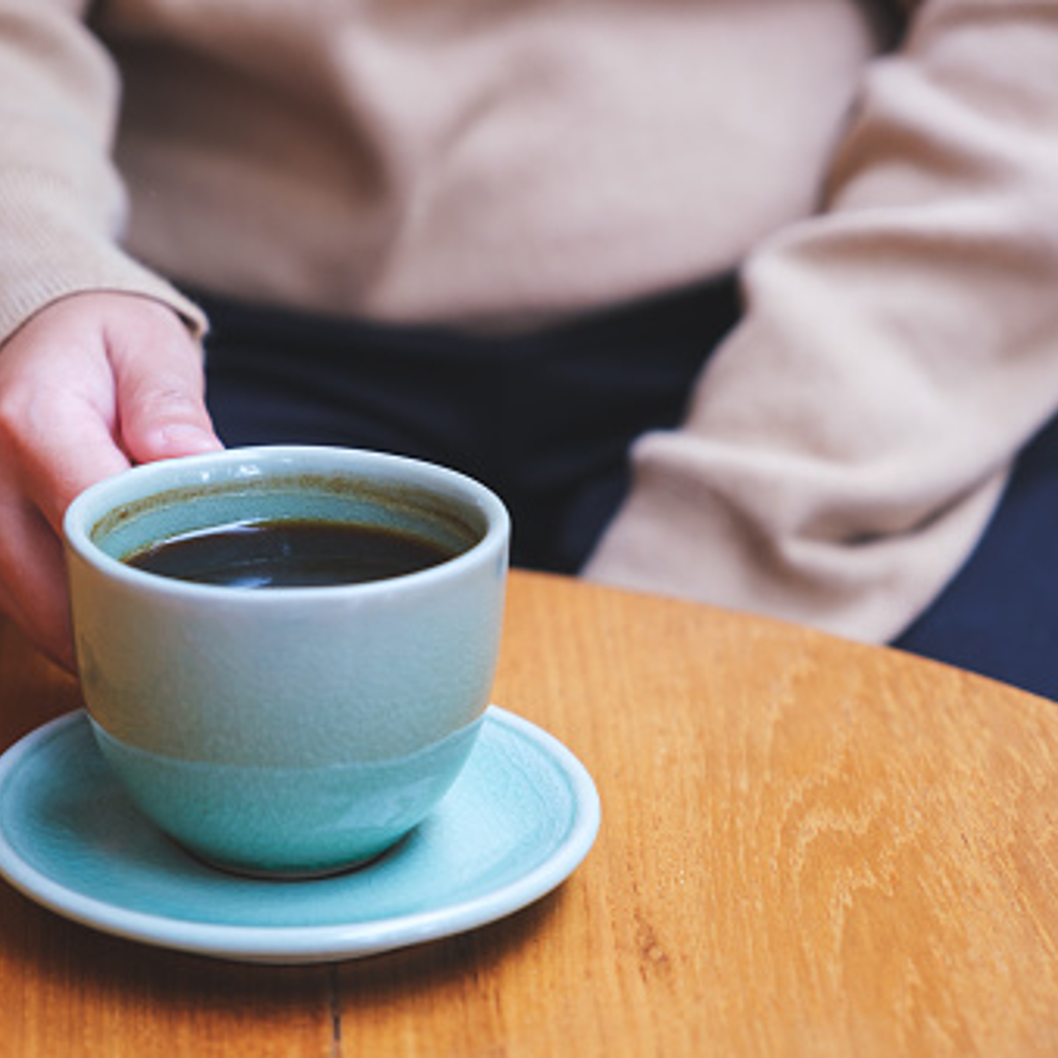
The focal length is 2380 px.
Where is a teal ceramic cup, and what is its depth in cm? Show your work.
Location: (285, 660)
Opposite edges: (82, 675), (497, 635)
Size in pixels = √((497 − 82)² + (675 − 635)²) = 417 px
Real size ≈ 9.1 cm
Depth = focal length × real size ÷ size in pixels = 2380 × 9.1 ÷ 417 = 51.9 cm
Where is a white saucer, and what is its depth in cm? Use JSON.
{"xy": [285, 919], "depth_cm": 51.8}
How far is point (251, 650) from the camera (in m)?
0.500
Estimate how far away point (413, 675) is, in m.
0.515
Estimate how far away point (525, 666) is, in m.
0.674
